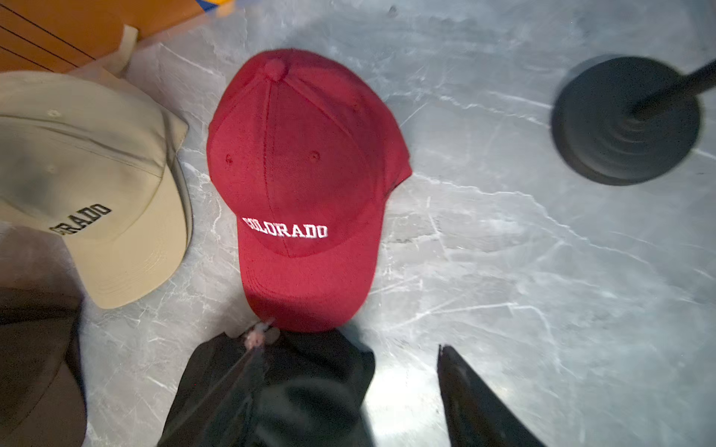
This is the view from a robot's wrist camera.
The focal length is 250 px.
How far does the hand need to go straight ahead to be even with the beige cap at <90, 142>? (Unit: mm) 203 millimeters along the approach axis.
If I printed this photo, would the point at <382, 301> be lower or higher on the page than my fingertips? The point at <382, 301> is higher in the photo.
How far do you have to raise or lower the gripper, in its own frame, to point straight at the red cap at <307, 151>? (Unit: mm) The TCP, moving up or down in the gripper frame to center on the red cap at <307, 151>, needs to go 45 millimeters up.
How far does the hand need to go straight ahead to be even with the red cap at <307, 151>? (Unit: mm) 129 millimeters along the approach axis.
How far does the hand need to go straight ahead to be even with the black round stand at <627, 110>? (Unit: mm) 184 millimeters along the approach axis.
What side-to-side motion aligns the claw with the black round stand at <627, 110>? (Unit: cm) For the black round stand at <627, 110>: 25.1 centimeters right.
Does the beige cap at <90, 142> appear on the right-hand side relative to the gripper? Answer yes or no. no
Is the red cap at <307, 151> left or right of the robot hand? I'd say left.
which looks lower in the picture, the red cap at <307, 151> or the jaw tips The jaw tips are lower in the picture.
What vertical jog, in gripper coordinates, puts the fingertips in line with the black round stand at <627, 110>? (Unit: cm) The TCP, moving up or down in the gripper frame to center on the black round stand at <627, 110>, needs to go 6.8 centimeters up.
